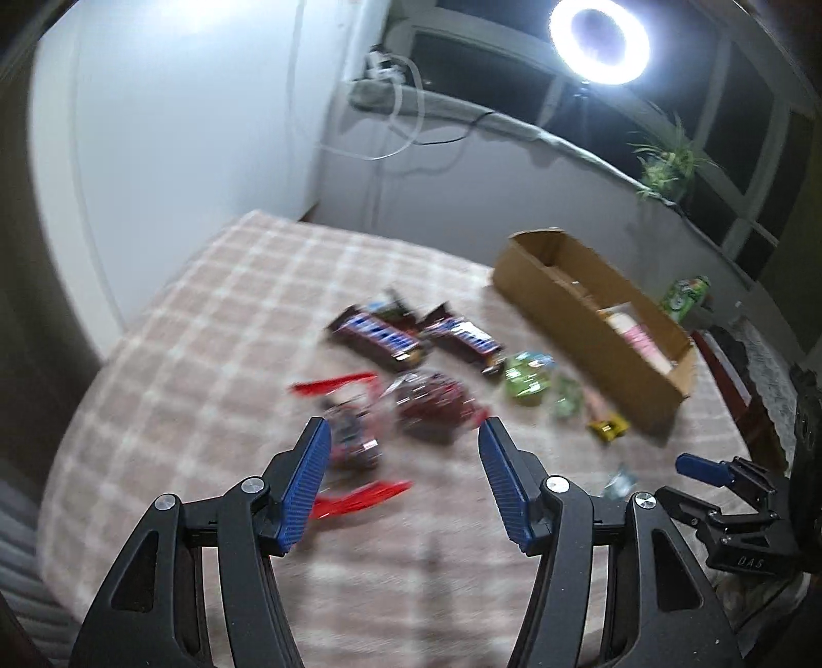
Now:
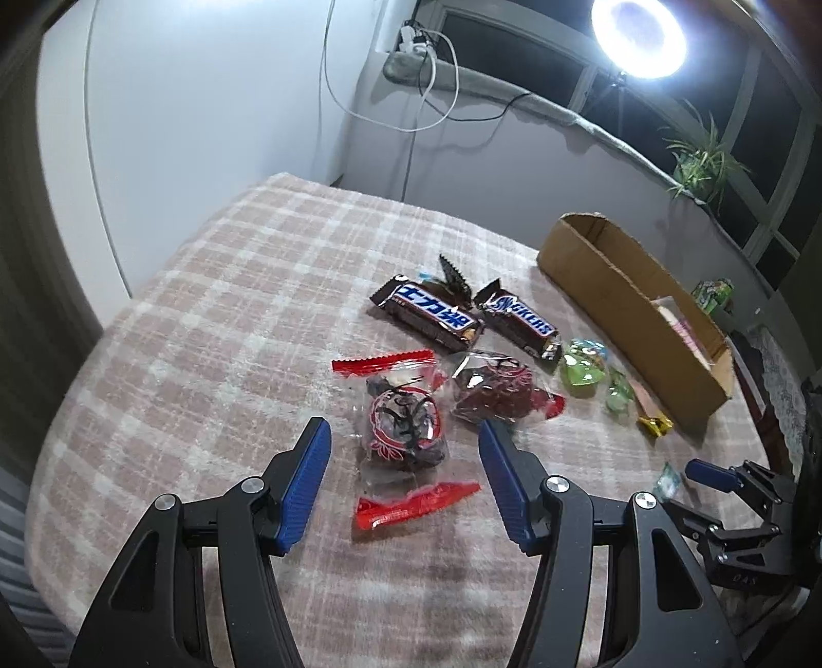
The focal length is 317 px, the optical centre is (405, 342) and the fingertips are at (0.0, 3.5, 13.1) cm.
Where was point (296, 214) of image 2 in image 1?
[266, 252]
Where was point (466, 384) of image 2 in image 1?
[402, 400]
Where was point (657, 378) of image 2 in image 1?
[615, 383]
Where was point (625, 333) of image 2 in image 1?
[577, 343]
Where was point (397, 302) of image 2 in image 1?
[348, 331]
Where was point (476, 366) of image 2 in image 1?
[410, 384]
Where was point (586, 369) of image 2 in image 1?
[529, 380]
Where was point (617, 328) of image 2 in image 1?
[570, 339]
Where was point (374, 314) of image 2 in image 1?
[330, 342]
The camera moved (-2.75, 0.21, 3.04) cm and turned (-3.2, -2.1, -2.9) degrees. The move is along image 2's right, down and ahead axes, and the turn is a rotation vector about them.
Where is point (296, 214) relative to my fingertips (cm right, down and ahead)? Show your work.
In image 1: (266, 252)
Lens distortion: too large to triangulate
Depth by eye: about 27.4 cm
Right of the camera: about -10.5 cm
Down from the camera: about -12.3 cm
From the fingertips = (right, down, depth) - fingertips = (-10.5, -12.3, 27.4) - (0.0, 3.5, 13.1) = (-10.5, -15.8, 14.3) cm
Is that point where the fingertips would close? no
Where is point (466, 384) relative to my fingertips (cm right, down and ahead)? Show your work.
In image 1: (402, 400)
Lens distortion: small
With the camera's turn undone = (402, 400) rotated by (3.2, 2.1, 2.9) degrees = (411, 382)
Parallax in x = 411 - 466 = -55 px
Pixels from centre = 411 - 405 = 6 px
Depth = (focal length * move right - pixels from centre * move ahead) / parallax = (317 * (-2.75) - 6 * 3.04) / (-55) = (-871.75 - 18.24) / (-55) = -889.99 / (-55) = 16.2 cm
Right of the camera = (x - centre x) * depth / focal length = (466 - 405) * 16.2 / 317 = 3.1 cm
Down from the camera = (y - centre y) * depth / focal length = (384 - 342) * 16.2 / 317 = 2.1 cm
From the fingertips = (right, down, depth) - fingertips = (3.1, 2.1, 16.2) - (0.0, 3.5, 13.1) = (3.1, -1.4, 3.1) cm
Is that point where the fingertips would close? no
